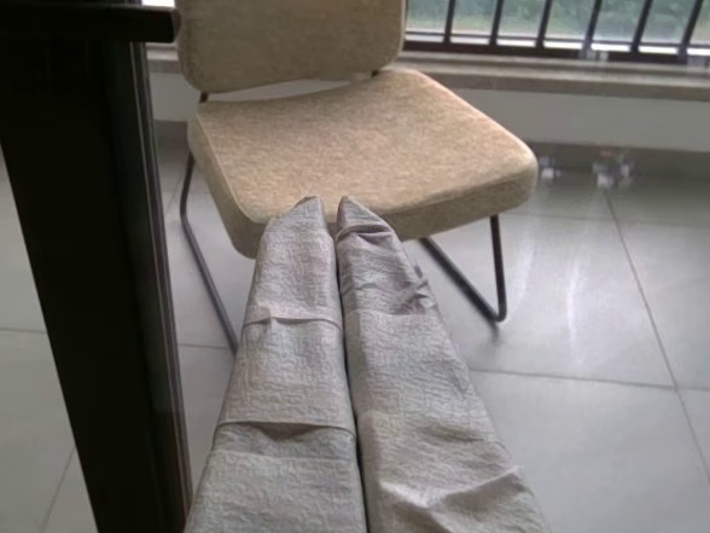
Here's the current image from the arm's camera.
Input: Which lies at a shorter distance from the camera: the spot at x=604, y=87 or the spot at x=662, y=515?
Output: The spot at x=662, y=515
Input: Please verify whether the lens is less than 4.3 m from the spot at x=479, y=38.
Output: Yes
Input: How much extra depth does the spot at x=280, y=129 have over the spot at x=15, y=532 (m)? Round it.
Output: 0.3 m
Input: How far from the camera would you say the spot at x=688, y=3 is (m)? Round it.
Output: 2.1 m
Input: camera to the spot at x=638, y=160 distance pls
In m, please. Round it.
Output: 2.3 m
